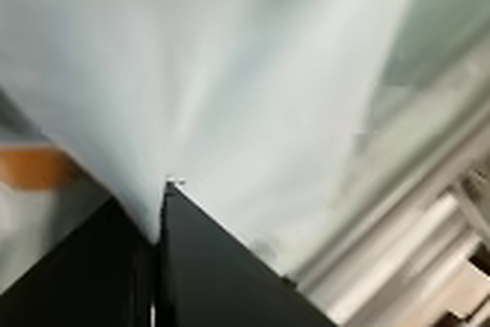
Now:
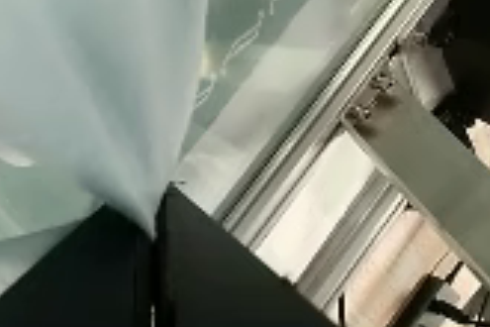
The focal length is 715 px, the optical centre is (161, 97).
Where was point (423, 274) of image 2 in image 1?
[443, 313]
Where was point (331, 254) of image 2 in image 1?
[380, 305]
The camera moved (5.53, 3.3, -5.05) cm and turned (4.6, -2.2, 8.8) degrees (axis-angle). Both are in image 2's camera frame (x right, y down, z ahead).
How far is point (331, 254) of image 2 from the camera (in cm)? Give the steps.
In image 1: (380, 305)
Lens distortion: small
With the camera's turn undone = (380, 305) rotated by (-4.6, 2.2, -8.8) degrees = (451, 332)
Parallax in x = 451 - 331 = 120 px
Pixels from centre = 451 - 161 = 290 px
Depth = (focal length · move right - pixels from centre · move ahead) / parallax = (715 · 5.53 - 290 · (-5.05)) / 120 = (3953.95 - (-1464.5)) / 120 = 5418.45 / 120 = 45.2 cm
